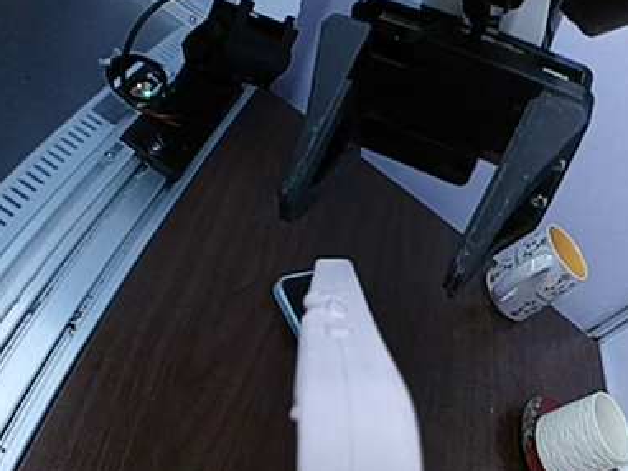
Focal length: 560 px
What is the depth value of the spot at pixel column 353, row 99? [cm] 21.2 centimetres
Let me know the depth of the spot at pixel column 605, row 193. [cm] 76.6 centimetres
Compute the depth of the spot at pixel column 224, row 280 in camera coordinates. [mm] 484 millimetres
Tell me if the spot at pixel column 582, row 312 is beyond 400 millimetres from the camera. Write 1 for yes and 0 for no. 1
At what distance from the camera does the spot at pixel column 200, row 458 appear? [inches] 14.6 inches
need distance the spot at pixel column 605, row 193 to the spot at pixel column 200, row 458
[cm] 69.1 centimetres
